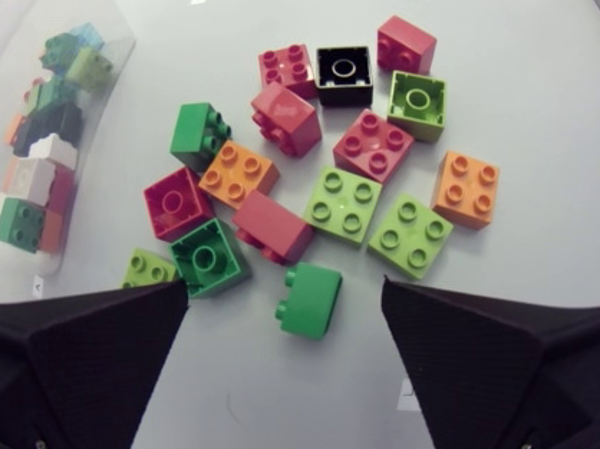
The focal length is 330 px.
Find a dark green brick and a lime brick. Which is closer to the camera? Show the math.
Dark green brick: pixel (312, 300), depth ≈ 13.5 cm
Lime brick: pixel (148, 268), depth ≈ 16.9 cm
Comparison: 13.5 < 16.9
Closer: dark green brick
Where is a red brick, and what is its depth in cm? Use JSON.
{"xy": [273, 228], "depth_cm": 14.8}
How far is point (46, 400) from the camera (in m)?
0.04
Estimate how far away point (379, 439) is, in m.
0.14
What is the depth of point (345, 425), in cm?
14.2
